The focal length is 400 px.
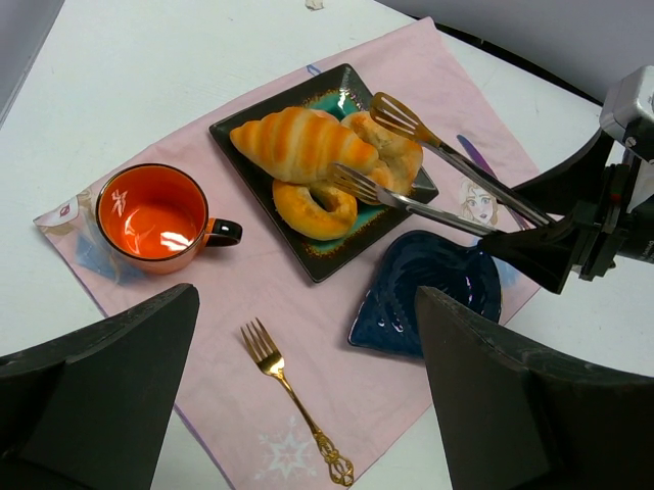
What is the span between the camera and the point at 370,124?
446 millimetres

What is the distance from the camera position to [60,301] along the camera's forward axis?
37.5 centimetres

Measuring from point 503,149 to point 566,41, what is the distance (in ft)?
0.67

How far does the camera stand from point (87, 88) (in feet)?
1.40

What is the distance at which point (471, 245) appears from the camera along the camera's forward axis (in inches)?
20.64

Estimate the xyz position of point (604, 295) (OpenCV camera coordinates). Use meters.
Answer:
(0.420, 0.069, 0.584)

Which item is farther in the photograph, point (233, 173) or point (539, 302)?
point (539, 302)

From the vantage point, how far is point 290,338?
0.43m

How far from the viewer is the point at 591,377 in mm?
66

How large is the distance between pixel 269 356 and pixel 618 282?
21.26 inches

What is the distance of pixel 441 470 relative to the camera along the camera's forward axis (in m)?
0.45

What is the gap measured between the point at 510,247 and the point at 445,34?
0.41 meters

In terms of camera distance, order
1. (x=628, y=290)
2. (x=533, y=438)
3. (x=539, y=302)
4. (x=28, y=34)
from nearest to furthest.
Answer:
(x=533, y=438) → (x=28, y=34) → (x=539, y=302) → (x=628, y=290)

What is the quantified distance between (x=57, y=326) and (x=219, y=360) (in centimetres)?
15.2

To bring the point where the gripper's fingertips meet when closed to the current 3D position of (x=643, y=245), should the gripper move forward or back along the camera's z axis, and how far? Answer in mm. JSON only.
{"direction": "forward", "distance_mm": 134}

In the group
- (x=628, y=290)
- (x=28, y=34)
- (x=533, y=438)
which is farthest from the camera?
(x=628, y=290)

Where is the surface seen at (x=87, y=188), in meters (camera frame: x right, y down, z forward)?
(-0.230, -0.060, 0.395)

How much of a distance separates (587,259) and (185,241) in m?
0.36

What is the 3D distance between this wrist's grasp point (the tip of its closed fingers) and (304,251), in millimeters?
290

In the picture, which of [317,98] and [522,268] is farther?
[317,98]

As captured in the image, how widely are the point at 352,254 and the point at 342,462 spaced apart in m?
0.22

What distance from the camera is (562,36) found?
0.60 m

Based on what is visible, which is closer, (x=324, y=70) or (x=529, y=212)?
(x=529, y=212)

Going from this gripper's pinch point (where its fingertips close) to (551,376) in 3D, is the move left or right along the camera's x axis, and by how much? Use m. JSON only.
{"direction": "right", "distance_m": 0.044}

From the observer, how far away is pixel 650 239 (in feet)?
0.92

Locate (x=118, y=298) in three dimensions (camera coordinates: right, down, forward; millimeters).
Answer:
(-196, 48, 388)

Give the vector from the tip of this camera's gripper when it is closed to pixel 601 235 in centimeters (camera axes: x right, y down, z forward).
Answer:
(20.8, -2.7, 13.6)
